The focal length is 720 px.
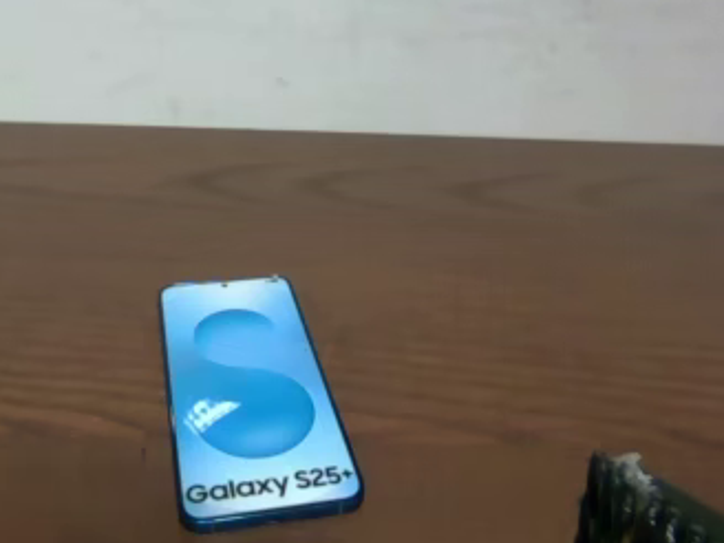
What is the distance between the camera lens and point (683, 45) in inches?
24.37

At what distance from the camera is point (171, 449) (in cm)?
30.8

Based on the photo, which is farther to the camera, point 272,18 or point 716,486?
point 272,18

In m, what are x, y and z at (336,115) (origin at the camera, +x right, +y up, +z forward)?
(-0.024, 0.133, 0.611)

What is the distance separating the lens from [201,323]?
367mm

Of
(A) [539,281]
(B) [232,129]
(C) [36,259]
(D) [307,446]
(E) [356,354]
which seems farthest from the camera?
(B) [232,129]

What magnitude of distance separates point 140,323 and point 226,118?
27.4cm

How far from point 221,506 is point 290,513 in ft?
0.089

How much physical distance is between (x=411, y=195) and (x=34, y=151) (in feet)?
0.969

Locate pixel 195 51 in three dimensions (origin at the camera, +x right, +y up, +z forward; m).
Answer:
(-0.136, 0.178, 0.564)

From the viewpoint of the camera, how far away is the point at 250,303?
0.385 meters

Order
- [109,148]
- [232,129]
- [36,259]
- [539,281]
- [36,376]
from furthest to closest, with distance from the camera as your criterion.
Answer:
[232,129] > [109,148] > [539,281] > [36,259] > [36,376]

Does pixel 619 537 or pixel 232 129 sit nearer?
pixel 619 537

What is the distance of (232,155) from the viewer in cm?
56.0

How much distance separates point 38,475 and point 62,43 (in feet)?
1.272

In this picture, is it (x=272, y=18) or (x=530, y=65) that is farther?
(x=530, y=65)

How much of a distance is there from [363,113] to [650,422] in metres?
0.351

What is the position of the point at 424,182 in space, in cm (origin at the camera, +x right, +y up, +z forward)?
(4.5, 6.8, 55.4)

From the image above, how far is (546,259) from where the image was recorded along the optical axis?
1.562 feet

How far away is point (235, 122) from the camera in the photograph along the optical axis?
1.971 feet

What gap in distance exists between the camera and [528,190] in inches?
21.93

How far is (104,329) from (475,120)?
38.5 centimetres

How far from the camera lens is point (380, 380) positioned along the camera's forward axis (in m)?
0.363
